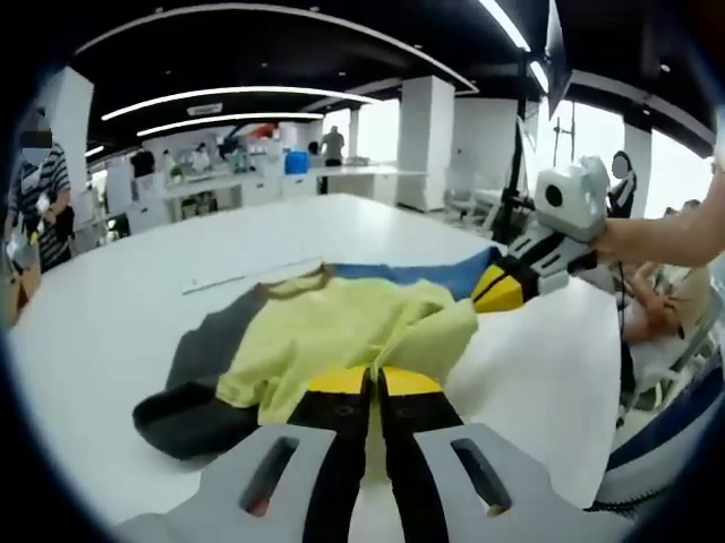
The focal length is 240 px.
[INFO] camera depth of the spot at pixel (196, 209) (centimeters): 345.8
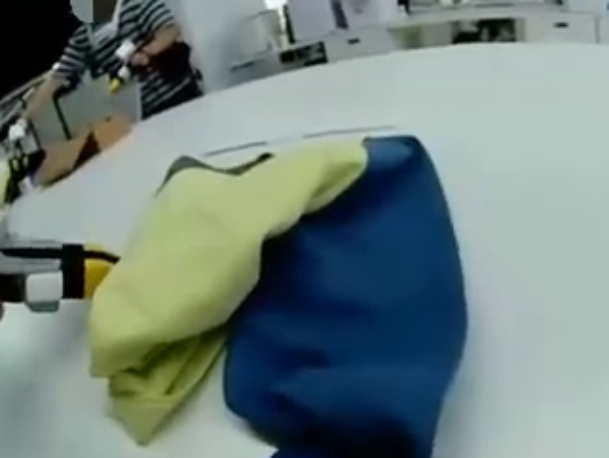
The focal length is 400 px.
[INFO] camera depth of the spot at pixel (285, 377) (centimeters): 15.6
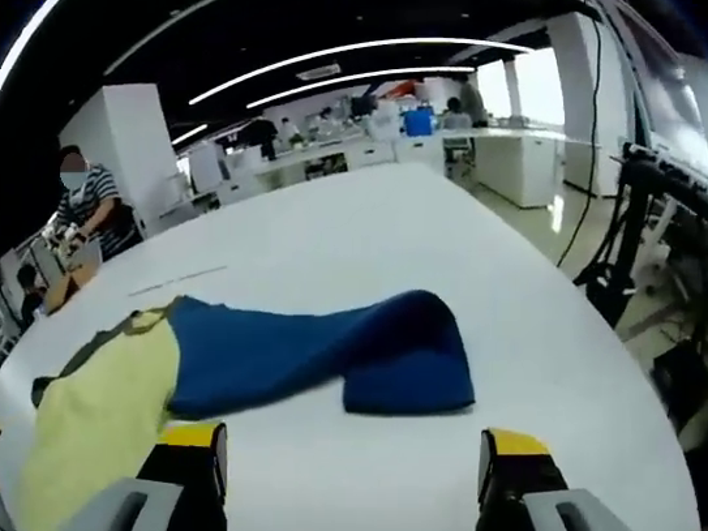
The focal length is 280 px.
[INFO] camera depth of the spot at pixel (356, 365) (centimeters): 19.5
